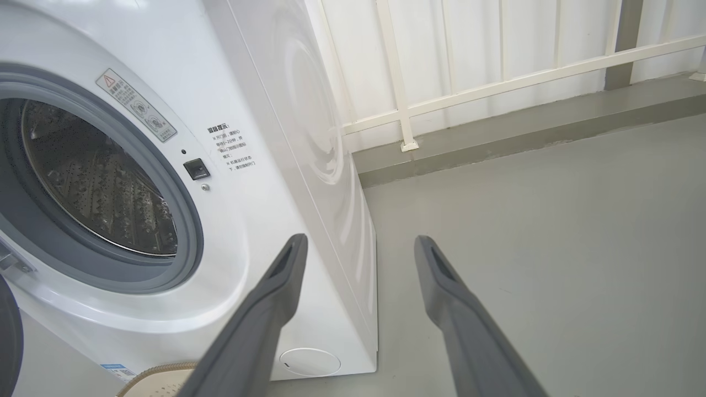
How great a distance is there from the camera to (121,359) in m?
0.503

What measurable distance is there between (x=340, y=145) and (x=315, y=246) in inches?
11.71

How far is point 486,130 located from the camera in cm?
100.8

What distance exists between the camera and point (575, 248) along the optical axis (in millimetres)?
567

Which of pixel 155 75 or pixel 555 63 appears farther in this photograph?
pixel 555 63

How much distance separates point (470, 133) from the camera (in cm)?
103.2

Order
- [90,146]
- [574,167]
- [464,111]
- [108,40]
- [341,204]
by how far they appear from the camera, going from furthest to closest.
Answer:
[464,111], [574,167], [90,146], [341,204], [108,40]

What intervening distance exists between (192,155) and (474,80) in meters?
0.985

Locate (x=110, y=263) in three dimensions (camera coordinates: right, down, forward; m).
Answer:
(-0.425, 0.118, 0.444)

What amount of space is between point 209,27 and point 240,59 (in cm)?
3.4

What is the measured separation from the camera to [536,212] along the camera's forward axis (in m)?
0.685

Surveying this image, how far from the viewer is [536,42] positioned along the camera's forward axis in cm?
90.0

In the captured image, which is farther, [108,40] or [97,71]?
[97,71]

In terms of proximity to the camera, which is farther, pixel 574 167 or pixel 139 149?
pixel 574 167

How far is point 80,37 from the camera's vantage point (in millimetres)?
221

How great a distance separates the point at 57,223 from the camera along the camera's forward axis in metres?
0.429

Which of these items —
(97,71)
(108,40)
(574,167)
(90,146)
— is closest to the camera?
(108,40)

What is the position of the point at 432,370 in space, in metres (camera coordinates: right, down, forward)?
(0.132, 0.305, 0.460)

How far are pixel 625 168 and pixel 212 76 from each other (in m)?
0.987

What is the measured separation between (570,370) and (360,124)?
34.26 inches

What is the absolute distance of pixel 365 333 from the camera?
1.476ft

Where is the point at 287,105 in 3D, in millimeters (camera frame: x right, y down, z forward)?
(-81, -107, 319)

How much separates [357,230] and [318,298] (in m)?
0.215
